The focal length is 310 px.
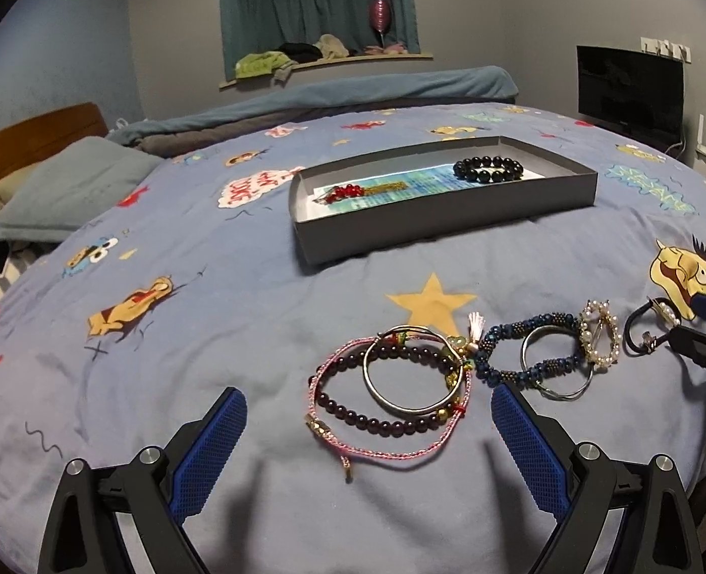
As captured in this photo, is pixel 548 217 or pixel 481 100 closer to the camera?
pixel 548 217

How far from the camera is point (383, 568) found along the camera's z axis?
8.1 cm

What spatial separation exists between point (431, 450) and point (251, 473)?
8.2 centimetres

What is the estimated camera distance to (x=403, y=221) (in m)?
0.224

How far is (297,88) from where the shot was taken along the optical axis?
1081mm

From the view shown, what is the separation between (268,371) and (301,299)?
5.9cm

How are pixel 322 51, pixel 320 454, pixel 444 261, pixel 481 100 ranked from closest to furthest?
pixel 320 454 → pixel 444 261 → pixel 481 100 → pixel 322 51

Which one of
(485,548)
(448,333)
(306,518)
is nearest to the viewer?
(485,548)

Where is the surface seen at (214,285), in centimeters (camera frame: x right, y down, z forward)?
(-11.4, -0.2, 23.8)

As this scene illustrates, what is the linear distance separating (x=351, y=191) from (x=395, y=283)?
186 millimetres

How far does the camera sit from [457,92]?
107.8 cm

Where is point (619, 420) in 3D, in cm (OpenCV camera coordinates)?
(13.4, 6.6, 10.3)

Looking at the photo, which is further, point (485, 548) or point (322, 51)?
point (322, 51)

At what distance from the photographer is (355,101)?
1.097 m

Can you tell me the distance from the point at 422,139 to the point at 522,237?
421mm

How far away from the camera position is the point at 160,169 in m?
0.835

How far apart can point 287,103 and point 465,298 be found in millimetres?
1197

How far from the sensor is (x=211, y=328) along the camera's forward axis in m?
0.181

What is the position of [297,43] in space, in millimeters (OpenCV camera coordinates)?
(-476, -1983, 1932)

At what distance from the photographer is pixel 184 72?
1.673m

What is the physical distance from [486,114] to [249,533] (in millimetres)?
1039

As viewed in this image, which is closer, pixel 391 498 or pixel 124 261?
pixel 391 498

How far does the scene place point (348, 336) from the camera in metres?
0.170
